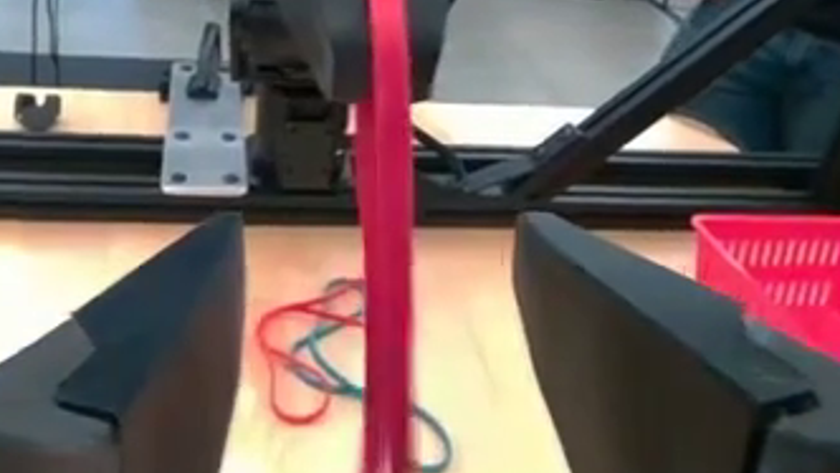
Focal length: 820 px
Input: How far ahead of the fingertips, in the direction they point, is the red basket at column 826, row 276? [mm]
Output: 294
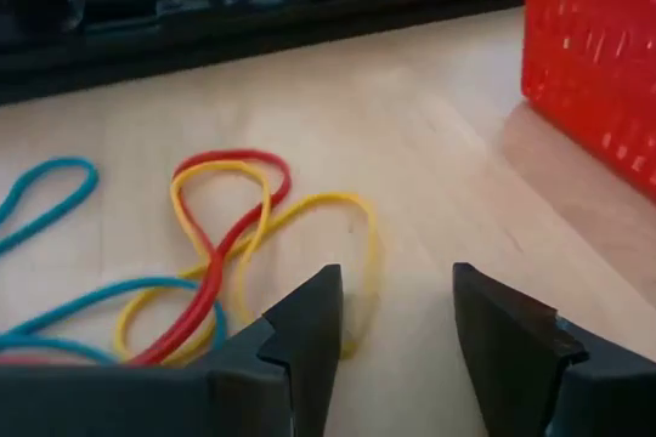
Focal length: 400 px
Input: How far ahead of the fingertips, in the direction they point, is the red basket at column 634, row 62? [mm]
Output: 41
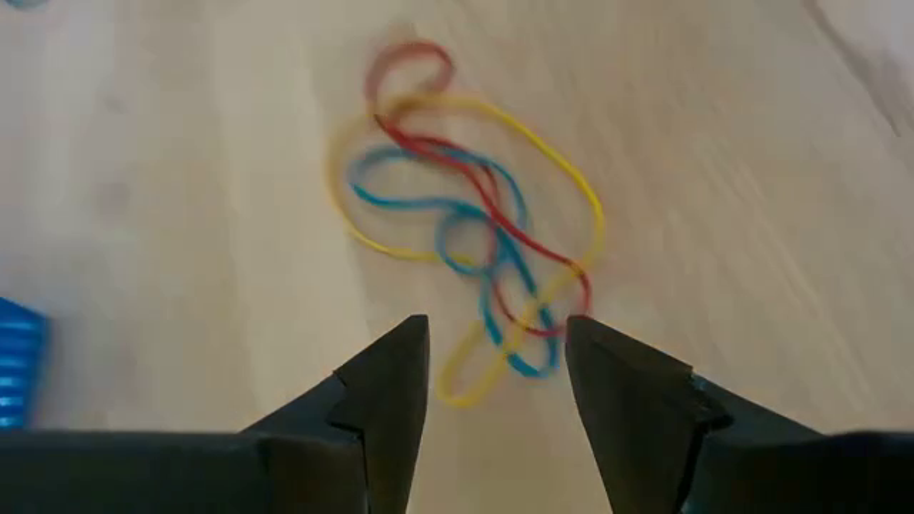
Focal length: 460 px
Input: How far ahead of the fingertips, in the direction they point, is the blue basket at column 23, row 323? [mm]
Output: 62
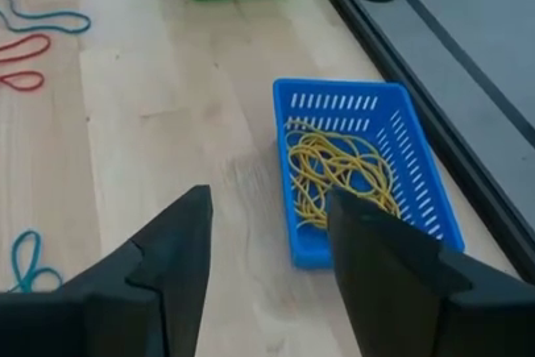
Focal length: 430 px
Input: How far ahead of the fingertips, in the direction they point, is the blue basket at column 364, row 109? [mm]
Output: 261
